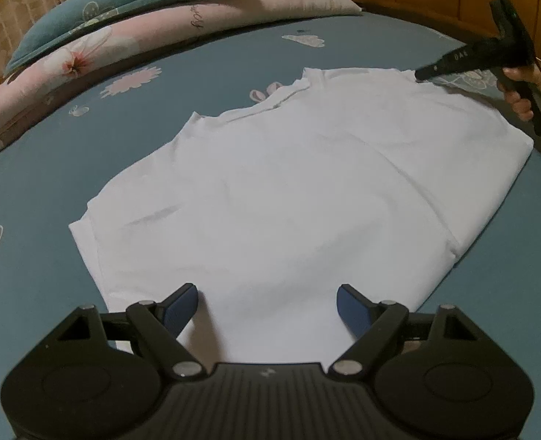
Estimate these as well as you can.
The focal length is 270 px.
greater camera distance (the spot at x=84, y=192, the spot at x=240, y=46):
The spot at x=240, y=46
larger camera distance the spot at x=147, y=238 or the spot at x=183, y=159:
The spot at x=183, y=159
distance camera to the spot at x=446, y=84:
13.3 inches
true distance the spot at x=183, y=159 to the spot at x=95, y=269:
5.4 inches
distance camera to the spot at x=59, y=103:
20.2 inches
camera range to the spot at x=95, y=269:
7.2 inches
